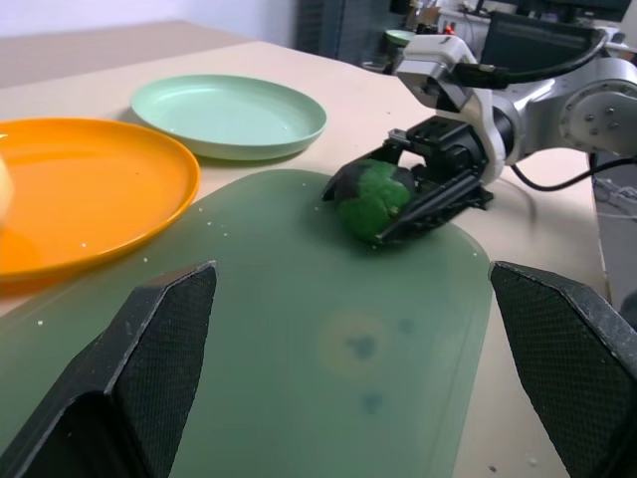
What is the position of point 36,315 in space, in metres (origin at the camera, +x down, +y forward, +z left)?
(0.037, 0.191, 0.139)

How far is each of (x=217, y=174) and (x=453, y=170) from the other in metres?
0.188

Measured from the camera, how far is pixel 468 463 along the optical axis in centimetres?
16.2

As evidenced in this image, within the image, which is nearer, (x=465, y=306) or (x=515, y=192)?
(x=465, y=306)

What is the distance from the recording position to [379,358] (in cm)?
19.8

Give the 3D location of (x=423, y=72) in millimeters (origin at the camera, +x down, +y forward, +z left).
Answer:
(-105, 243, -65)

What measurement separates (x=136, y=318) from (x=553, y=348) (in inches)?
3.02

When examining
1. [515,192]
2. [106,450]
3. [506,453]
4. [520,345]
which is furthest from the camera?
[515,192]

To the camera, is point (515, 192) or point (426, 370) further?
point (515, 192)

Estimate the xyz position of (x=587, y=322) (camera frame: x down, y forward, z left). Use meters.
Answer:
(0.014, 0.066, -0.045)

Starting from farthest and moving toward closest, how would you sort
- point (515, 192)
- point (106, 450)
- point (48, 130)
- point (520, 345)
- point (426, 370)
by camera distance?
point (515, 192), point (48, 130), point (426, 370), point (520, 345), point (106, 450)

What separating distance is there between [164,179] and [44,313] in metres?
0.134

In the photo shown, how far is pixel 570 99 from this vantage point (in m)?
0.278

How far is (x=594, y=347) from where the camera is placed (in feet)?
0.208

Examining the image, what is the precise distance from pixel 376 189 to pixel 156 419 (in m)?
0.201

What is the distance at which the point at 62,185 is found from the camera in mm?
280

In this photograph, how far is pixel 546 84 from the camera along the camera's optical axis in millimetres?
288

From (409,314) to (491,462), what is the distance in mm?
83

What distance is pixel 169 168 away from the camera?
1.005ft

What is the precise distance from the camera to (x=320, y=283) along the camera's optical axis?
0.771 feet

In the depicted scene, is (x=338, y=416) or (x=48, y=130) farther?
(x=48, y=130)

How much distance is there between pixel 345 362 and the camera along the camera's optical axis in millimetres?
194

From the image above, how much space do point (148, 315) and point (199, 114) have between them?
387mm
